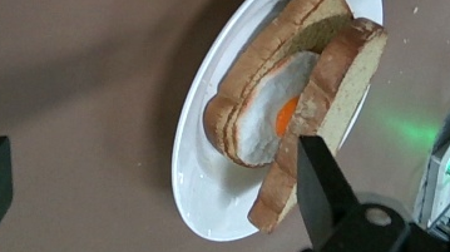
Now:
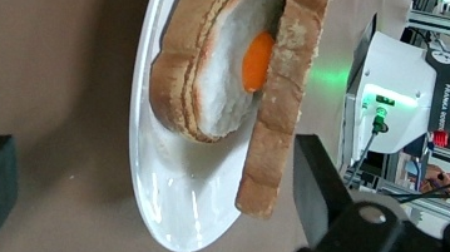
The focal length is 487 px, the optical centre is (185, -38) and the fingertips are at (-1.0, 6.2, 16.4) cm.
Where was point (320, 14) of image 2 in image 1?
[330, 97]
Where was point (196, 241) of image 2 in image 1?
[218, 234]
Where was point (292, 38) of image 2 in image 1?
[306, 110]
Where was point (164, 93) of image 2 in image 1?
[213, 124]
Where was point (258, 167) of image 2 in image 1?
[268, 195]
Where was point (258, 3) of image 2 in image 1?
[299, 73]
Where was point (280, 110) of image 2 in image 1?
[289, 159]
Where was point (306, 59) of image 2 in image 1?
[313, 128]
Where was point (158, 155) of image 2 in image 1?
[202, 165]
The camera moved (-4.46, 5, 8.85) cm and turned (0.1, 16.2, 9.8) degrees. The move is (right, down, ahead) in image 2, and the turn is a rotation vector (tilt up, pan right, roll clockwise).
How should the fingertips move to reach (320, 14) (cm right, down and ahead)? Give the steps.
Match in image 1: (330, 97)
Lens distortion: small
With the camera's turn undone = (330, 97) rotated by (-0.1, -16.2, -9.8) degrees = (209, 78)
Disparity in x = 209 − 320 = -111 px
Pixels from centre = 209 − 185 = 24 px
Depth = (focal length × move right − pixels from centre × move ahead) ÷ disparity = (487 × (-4.46) − 24 × 8.85) ÷ (-111) = (-2172.02 − 212.4) ÷ (-111) = -2384.42 ÷ (-111) = 21.5 cm
Right of the camera = (x − centre x) × depth ÷ focal length = (320 − 185) × 21.5 ÷ 487 = 6.0 cm
Down from the camera = (y − centre y) × depth ÷ focal length = (14 − (-38)) × 21.5 ÷ 487 = 2.3 cm
From the fingertips = (right, down, depth) − fingertips = (6.0, 2.3, 21.5) − (-1.0, 6.2, 16.4) = (7.0, -3.9, 5.1) cm
Between the fingers? no
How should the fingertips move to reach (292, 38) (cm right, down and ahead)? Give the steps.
Match in image 1: (306, 110)
Lens distortion: small
With the camera's turn undone = (306, 110) rotated by (-0.1, -16.2, -9.8) degrees = (189, 95)
Disparity in x = 189 − 292 = -103 px
Pixels from centre = 189 − 185 = 4 px
Depth = (focal length × move right − pixels from centre × move ahead) ÷ disparity = (487 × (-4.46) − 4 × 8.85) ÷ (-103) = (-2172.02 − 35.4) ÷ (-103) = -2207.42 ÷ (-103) = 21.4 cm
Right of the camera = (x − centre x) × depth ÷ focal length = (292 − 185) × 21.4 ÷ 487 = 4.7 cm
Down from the camera = (y − centre y) × depth ÷ focal length = (38 − (-38)) × 21.4 ÷ 487 = 3.3 cm
From the fingertips = (right, down, depth) − fingertips = (4.7, 3.3, 21.4) − (-1.0, 6.2, 16.4) = (5.7, -2.9, 5.0) cm
Between the fingers? no
